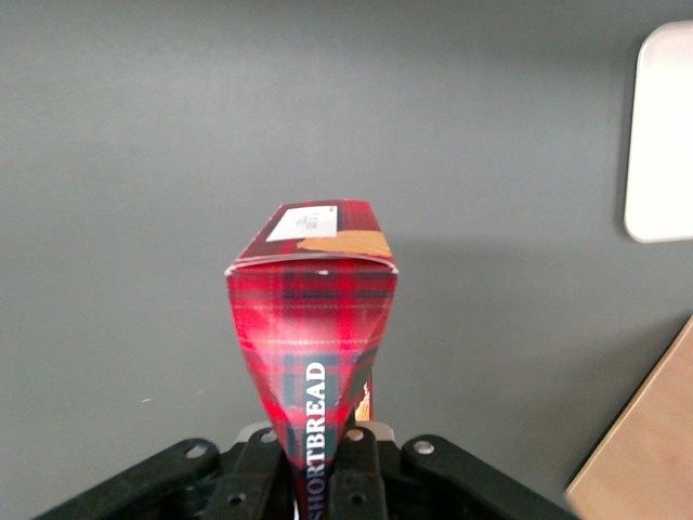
- What depth does the camera see the point at (418, 153) at? Roughly is fine.
- 55 centimetres.
- Which one is less deep in the scene, the point at (18, 241) or the point at (348, 387)?
- The point at (348, 387).
- What distance separates the point at (61, 280) from the camera? Roughly is fine.
- 58 centimetres.
- What's the depth of the point at (1, 379) in this frame? Roughly is fine.
- 62 centimetres.
- What's the depth to the point at (104, 54)? Roughly is fine.
- 51 centimetres.
- Please report the distance between the lens and the point at (609, 18). Roughly is fine.
- 51 centimetres.
